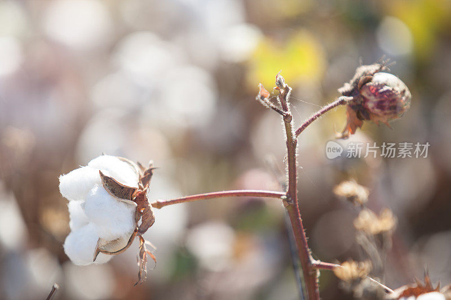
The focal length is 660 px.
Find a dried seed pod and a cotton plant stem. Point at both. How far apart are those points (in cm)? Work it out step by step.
Dried seed pod: at (374, 97), depth ~ 40.8 cm
Cotton plant stem: at (220, 195), depth ~ 38.0 cm
Offset in the image plane ~ 11.2 cm
Depth offset = 40.8 - 38.0 = 2.8 cm
Straight-line distance = sqrt(offset in the image plane**2 + depth offset**2) = sqrt(11.2**2 + 2.8**2) = 11.5 cm
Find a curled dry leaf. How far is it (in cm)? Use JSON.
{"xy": [140, 214], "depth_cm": 40.0}
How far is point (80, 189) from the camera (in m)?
0.387
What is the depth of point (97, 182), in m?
0.390
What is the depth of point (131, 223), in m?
0.391
